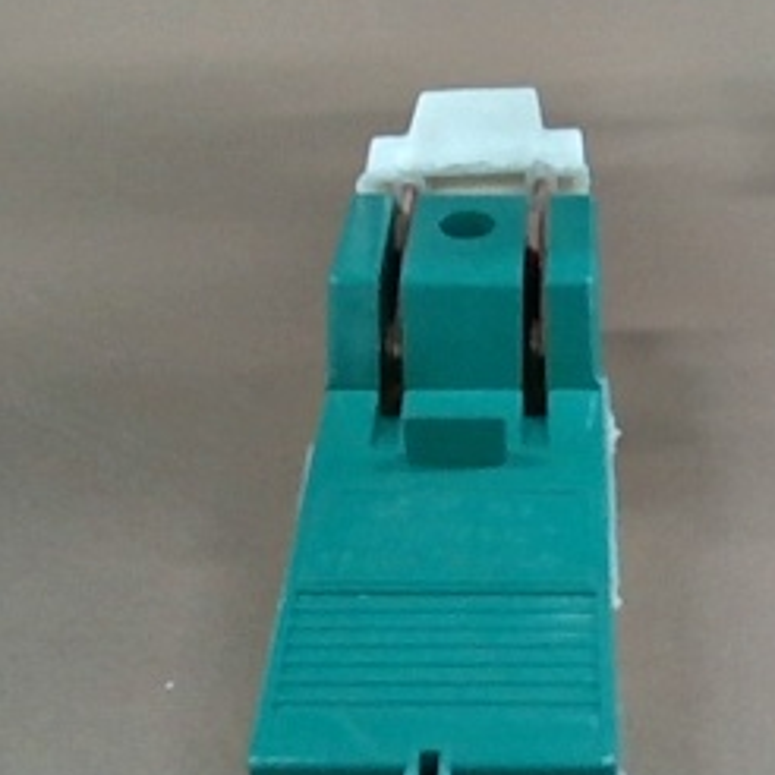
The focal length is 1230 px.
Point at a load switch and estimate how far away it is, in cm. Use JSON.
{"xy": [452, 565], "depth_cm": 16.1}
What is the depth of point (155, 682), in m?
0.184
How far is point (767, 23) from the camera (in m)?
0.382
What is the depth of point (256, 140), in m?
0.320
